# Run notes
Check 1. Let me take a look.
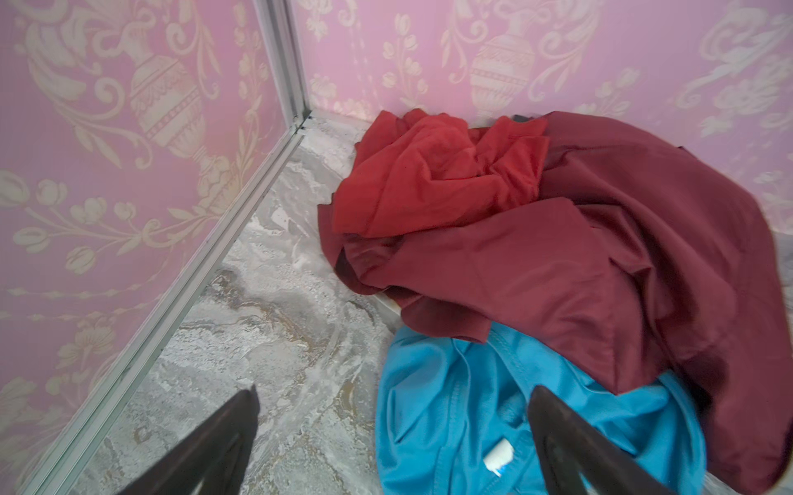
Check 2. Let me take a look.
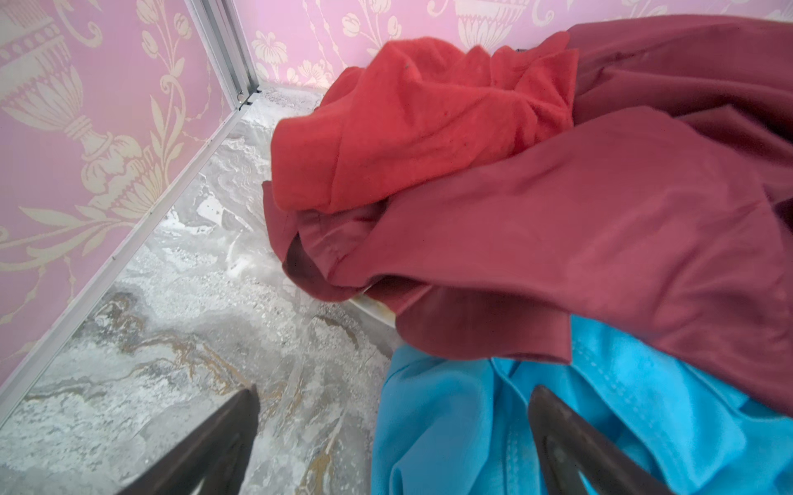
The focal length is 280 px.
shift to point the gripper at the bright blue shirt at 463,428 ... right: 0.034 m and down: 0.044 m
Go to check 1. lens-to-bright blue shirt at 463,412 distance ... 0.233 m
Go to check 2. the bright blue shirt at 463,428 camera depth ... 0.131 m
